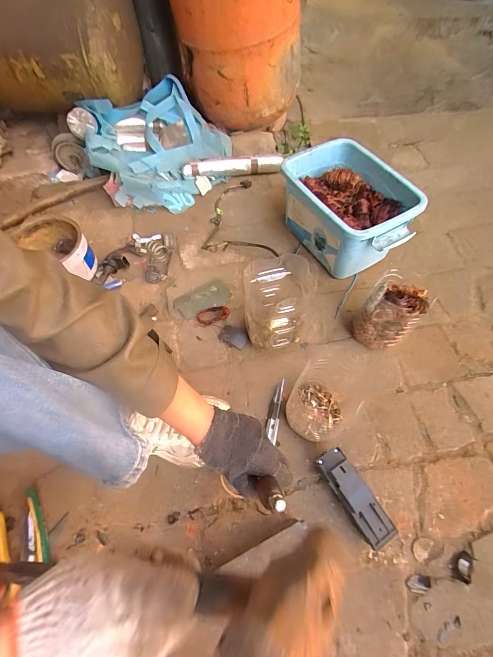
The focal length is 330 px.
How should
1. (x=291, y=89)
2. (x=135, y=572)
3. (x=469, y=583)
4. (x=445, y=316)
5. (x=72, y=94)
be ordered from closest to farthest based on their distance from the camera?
(x=135, y=572) → (x=469, y=583) → (x=445, y=316) → (x=72, y=94) → (x=291, y=89)

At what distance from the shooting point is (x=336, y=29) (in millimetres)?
1124

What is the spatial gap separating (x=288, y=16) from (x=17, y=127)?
81.0 cm

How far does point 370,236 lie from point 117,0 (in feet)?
2.480

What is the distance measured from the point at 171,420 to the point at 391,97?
120.8 centimetres

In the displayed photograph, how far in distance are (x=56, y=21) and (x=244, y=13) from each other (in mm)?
391

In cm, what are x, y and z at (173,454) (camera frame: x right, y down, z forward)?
(-11.1, 19.2, 50.0)

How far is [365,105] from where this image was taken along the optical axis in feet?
3.489

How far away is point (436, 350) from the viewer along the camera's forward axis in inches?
25.43

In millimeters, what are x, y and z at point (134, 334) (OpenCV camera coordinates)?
(-114, 6, 336)

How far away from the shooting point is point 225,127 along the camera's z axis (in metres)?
0.946

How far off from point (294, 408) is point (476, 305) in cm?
45.4

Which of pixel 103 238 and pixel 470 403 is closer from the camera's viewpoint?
pixel 470 403

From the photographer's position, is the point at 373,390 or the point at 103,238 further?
the point at 103,238

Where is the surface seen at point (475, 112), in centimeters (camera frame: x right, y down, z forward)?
(72.0, -68.1, 103.7)

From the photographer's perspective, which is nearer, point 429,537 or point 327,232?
point 429,537

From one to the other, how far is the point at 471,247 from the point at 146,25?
104.1 cm

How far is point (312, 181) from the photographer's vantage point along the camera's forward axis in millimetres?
705

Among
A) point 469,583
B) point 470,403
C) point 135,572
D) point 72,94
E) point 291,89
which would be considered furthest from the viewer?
point 291,89

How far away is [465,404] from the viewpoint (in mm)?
593

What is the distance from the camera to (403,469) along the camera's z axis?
0.543m

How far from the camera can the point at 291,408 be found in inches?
22.32

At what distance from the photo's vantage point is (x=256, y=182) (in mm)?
889
